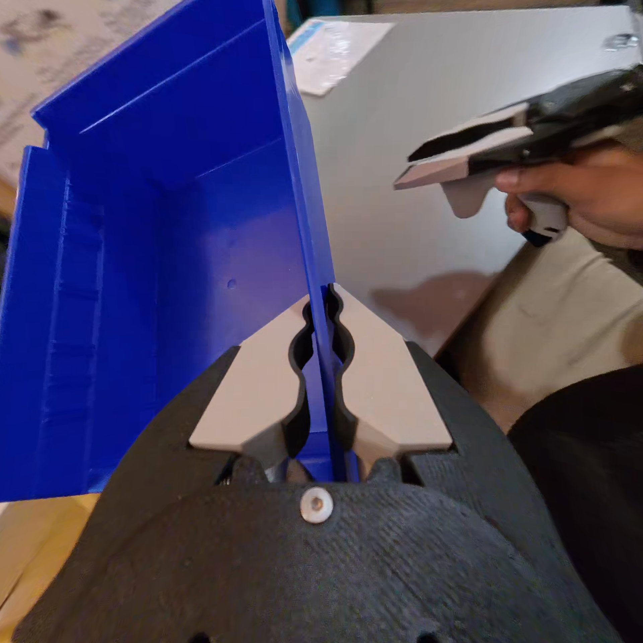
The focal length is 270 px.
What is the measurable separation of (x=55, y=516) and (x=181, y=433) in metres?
0.419

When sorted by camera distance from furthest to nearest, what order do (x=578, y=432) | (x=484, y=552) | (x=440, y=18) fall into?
(x=440, y=18) → (x=578, y=432) → (x=484, y=552)

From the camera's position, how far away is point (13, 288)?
17.6 cm

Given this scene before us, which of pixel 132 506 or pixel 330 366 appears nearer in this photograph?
pixel 132 506

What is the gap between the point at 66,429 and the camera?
18.2 cm

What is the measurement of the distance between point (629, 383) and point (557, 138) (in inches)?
9.24

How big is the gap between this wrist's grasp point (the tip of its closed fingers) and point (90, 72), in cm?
23.8

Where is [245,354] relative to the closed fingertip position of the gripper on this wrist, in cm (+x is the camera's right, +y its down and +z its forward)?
(-2.6, 2.6, -6.1)

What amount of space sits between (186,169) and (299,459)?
28.6 cm

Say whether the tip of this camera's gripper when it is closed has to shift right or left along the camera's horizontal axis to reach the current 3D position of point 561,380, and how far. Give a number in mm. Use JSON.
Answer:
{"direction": "right", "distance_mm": 266}

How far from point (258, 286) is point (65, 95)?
0.199 m

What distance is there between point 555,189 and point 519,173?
0.098 ft

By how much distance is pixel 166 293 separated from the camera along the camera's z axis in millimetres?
261

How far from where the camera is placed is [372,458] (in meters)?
0.070

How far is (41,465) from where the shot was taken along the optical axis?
0.551 feet

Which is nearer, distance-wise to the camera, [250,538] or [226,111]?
[250,538]

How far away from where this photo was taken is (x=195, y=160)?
0.264 meters

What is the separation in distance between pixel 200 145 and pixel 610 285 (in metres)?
0.471

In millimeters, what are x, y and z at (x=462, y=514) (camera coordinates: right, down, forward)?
(26, 35, 49)

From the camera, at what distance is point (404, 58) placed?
0.510m

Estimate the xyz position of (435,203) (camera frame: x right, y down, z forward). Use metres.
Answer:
(0.156, -0.161, 0.368)

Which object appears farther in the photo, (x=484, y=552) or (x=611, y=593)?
(x=611, y=593)

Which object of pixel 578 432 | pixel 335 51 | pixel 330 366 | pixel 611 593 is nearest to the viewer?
pixel 330 366

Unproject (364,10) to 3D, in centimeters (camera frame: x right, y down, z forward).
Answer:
(32.8, -238.9, 207.2)

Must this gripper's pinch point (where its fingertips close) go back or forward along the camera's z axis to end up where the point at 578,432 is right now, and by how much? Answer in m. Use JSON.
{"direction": "forward", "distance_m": 0.088}

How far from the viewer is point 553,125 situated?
184 mm

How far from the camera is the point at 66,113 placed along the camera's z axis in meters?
0.213
